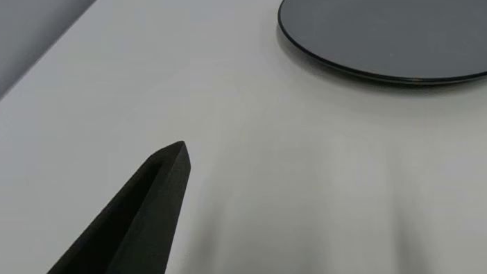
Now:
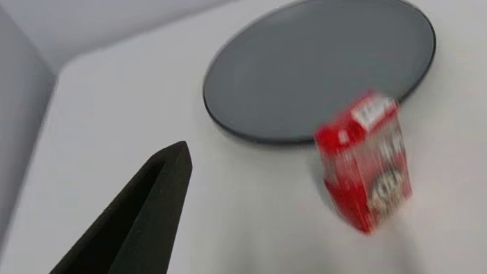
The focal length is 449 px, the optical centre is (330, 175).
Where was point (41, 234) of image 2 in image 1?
[61, 76]
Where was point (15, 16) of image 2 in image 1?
out of view
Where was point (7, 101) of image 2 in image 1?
out of view
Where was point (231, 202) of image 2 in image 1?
[273, 110]
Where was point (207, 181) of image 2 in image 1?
[254, 85]
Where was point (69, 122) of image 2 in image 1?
out of view
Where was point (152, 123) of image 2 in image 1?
[214, 21]
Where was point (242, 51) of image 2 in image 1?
out of view
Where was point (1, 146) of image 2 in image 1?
out of view
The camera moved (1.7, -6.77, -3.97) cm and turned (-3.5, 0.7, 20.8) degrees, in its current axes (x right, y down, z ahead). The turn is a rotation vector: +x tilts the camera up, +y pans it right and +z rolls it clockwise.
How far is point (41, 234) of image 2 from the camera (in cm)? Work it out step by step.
Same point in image 1: (61, 76)
Lens distortion: small
Without the rotation = (61, 76) rotated by (3.5, -0.7, -20.8) degrees = (28, 152)
Disparity in y = 152 - 234 = -82 px
Pixels from centre = 152 - 175 = -23 px
Depth = (focal length × move down - pixels from centre × move ahead) / disparity = (449 × (-6.77) - (-23) × (-3.97)) / (-82) = (-3039.73 - 91.31) / (-82) = -3131.04 / (-82) = 38.2 cm
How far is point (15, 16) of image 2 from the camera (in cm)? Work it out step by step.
Same point in image 1: out of view, so can't triangulate
Depth ≈ 54.3 cm
